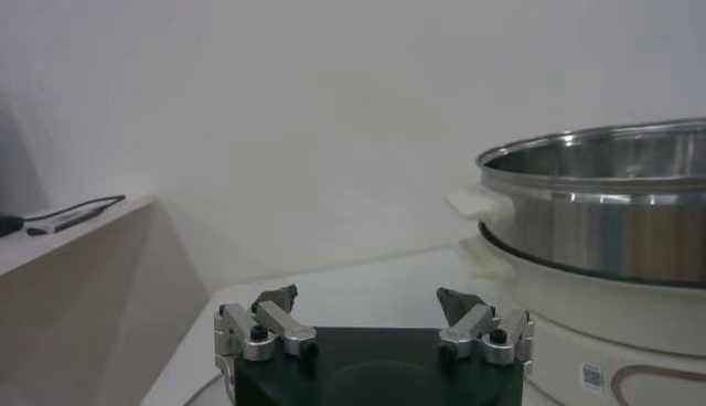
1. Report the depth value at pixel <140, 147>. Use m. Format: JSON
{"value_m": 0.655}
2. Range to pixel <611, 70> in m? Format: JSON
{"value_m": 0.644}
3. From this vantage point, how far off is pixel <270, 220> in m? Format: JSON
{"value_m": 0.695}
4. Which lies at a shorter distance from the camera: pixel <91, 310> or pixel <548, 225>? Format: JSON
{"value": "pixel <548, 225>"}
